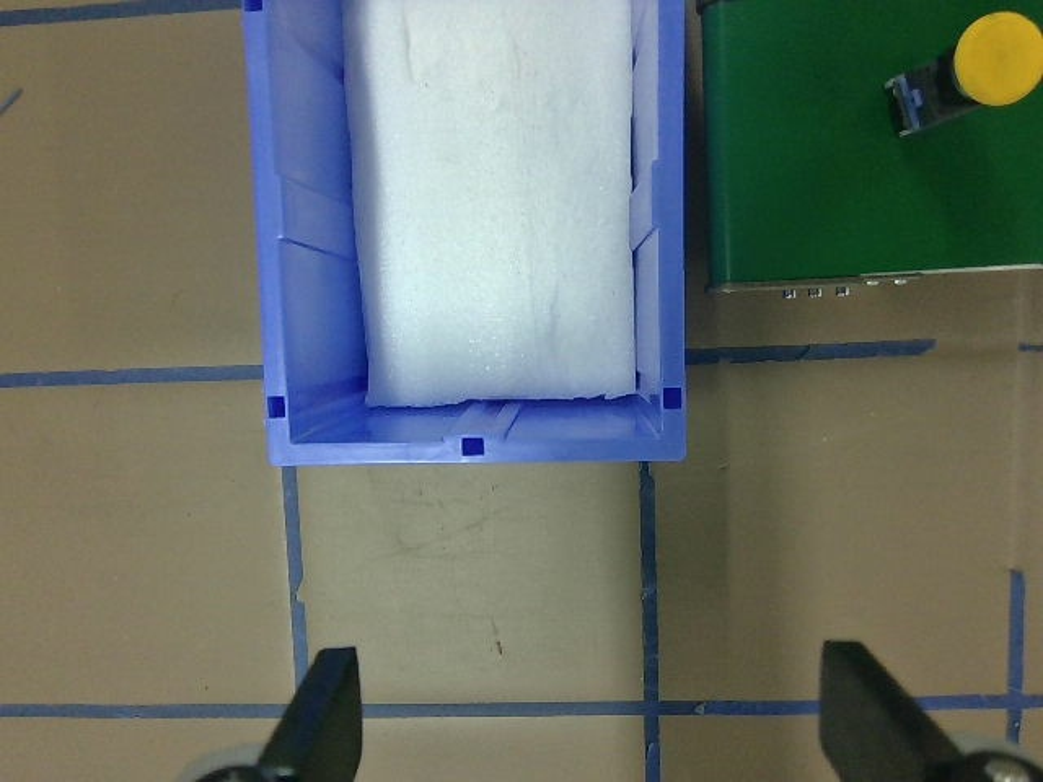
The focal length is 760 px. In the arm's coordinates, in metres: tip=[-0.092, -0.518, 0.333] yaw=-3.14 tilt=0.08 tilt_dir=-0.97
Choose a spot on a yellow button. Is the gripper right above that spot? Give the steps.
Yellow button: at (998, 61)
Spot straight below the gripper: (571, 455)
Offset right in the image ≈ 0.178 m
Offset up in the image ≈ 0.184 m
Image right, in the arm's axes = (cos(yaw), sin(yaw)) = (cos(-3.14), sin(-3.14)) = (-1.000, -0.002)
Image up, in the arm's axes = (-sin(yaw), cos(yaw)) = (0.002, -1.000)
Move = offset right · image right + offset up · image up = 0.178 · (-1.000, -0.002) + 0.184 · (0.002, -1.000) = (-0.178, -0.184) m
Target = tip + move = (-0.092, -0.518) + (-0.178, -0.184) = (-0.270, -0.702) m
Distance to move = √((-0.178)² + (-0.184)²) = 0.256 m
Lined up (within 0.02 m)? 0.256 ≥ 0.02, so no
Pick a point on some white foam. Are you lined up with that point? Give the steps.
White foam: at (491, 105)
Spot straight below the gripper: (571, 455)
Offset right in the image ≈ -0.045 m
Offset up in the image ≈ 0.214 m
Image right, in the arm's axes = (cos(yaw), sin(yaw)) = (cos(-3.14), sin(-3.14)) = (-1.000, -0.002)
Image up, in the arm's axes = (-sin(yaw), cos(yaw)) = (0.002, -1.000)
Move = offset right · image right + offset up · image up = -0.045 · (-1.000, -0.002) + 0.214 · (0.002, -1.000) = (0.045, -0.214) m
Target = tip + move = (-0.092, -0.518) + (0.045, -0.214) = (-0.047, -0.732) m
Distance to move = √(0.045² + (-0.214)²) = 0.219 m
Lined up (within 0.02 m)? 0.219 ≥ 0.02, so no
